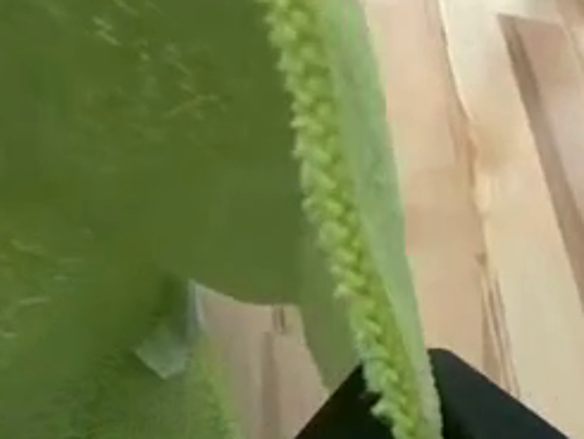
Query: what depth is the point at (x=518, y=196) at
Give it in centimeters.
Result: approx. 33.9 centimeters
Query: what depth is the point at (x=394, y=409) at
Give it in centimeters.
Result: approx. 7.9 centimeters
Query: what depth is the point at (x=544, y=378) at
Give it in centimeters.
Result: approx. 28.1 centimeters
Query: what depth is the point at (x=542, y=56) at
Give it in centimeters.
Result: approx. 40.9 centimeters
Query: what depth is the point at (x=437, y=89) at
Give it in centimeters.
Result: approx. 37.1 centimeters
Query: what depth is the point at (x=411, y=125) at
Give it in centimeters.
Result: approx. 35.0 centimeters
